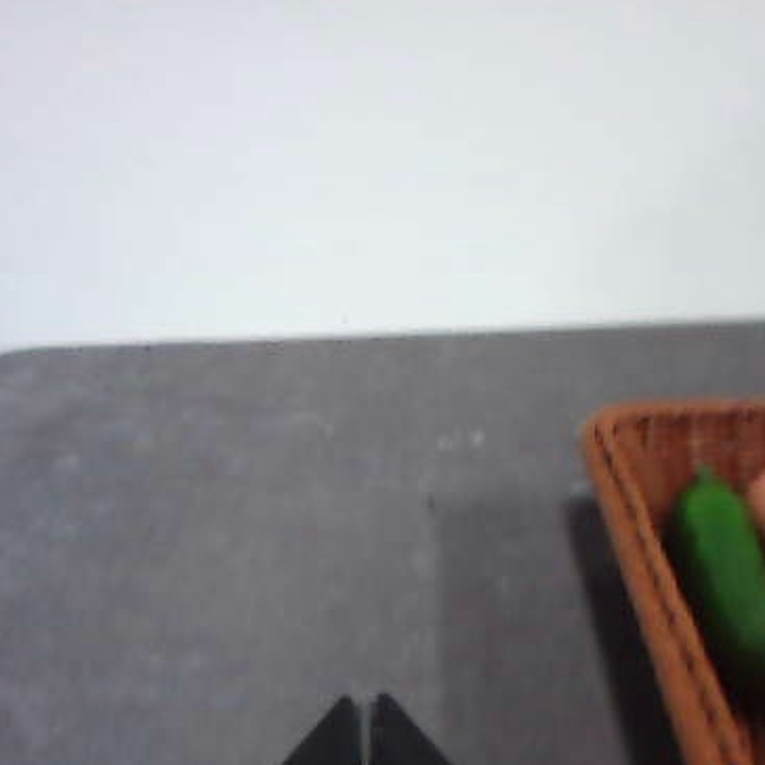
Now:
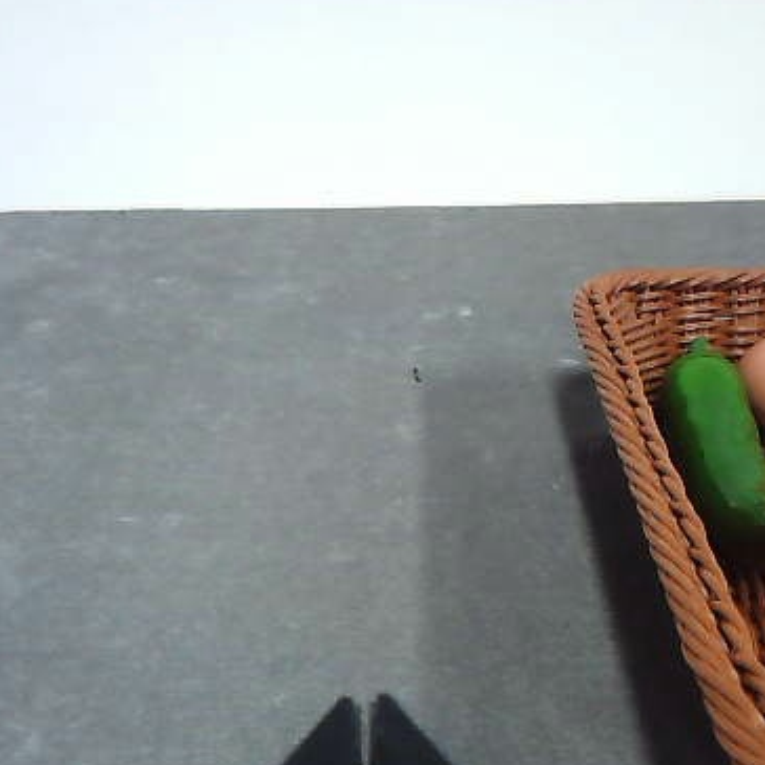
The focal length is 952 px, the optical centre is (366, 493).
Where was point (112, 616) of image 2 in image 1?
[136, 763]
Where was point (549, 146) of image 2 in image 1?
[554, 273]
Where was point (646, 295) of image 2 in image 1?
[651, 427]
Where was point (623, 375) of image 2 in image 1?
[631, 510]
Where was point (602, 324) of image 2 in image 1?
[609, 457]
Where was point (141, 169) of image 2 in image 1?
[166, 304]
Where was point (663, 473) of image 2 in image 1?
[673, 615]
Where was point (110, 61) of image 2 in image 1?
[137, 208]
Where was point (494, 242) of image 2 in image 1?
[505, 367]
